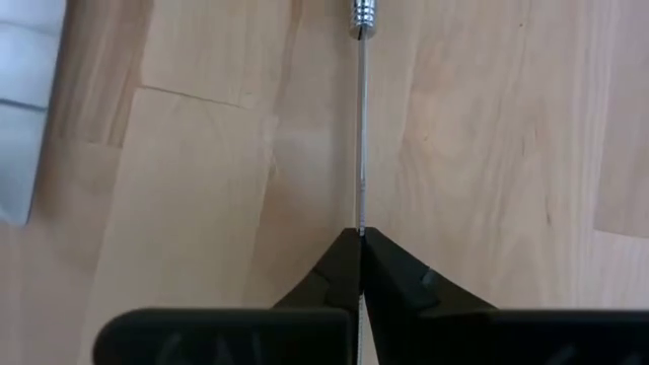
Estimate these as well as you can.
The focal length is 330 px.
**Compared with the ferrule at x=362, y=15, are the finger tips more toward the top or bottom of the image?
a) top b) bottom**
b)

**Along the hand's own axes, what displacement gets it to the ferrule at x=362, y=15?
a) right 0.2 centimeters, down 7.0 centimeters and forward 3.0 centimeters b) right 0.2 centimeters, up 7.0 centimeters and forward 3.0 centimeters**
b)

